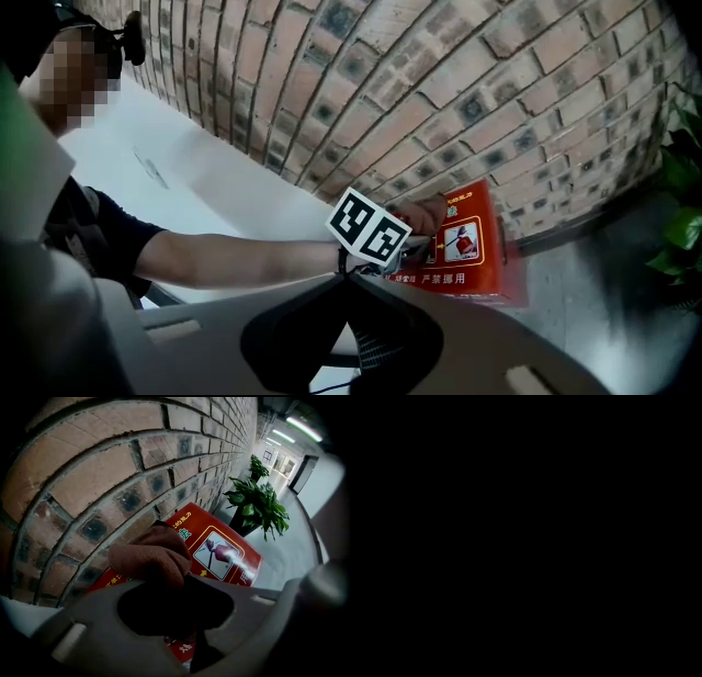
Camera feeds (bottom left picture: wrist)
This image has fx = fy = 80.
[request] depth of the brown cloth at [151, 556]
[reply] Roughly 0.082 m.
[request] Please tell me the depth of the red fire extinguisher box at [222, 552] as seen from the camera.
[reply] 0.122 m from the camera.
[request] the depth at the spot at [199, 518]?
[reply] Around 0.153 m.
